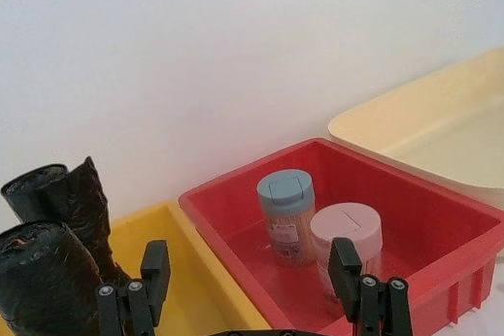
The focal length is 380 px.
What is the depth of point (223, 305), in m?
0.300
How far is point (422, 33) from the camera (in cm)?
53.9
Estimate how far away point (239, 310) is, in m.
0.245
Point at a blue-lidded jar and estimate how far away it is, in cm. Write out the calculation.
Location: (285, 191)
Edges: (282, 170), (298, 266)
Span in pixels = sqrt((298 - 282)^2 + (266 - 170)^2) = 97 px
Actual span ≈ 9.1 cm
Distance from the camera = focal length * actual span / span in pixels = 380 * 9.1 / 97 = 35.6 cm
